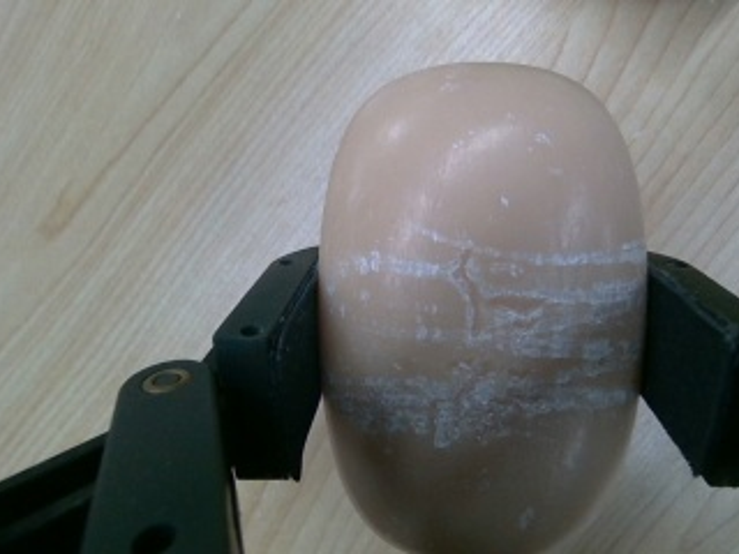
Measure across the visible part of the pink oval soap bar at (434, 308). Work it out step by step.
Physical size ≈ 5.1 cm
Edge pixels: (319, 308), (643, 308)
Size in the image = 643 - 319 = 324 px
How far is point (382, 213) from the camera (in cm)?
7.2
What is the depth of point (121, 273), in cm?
16.3
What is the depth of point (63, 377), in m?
0.168
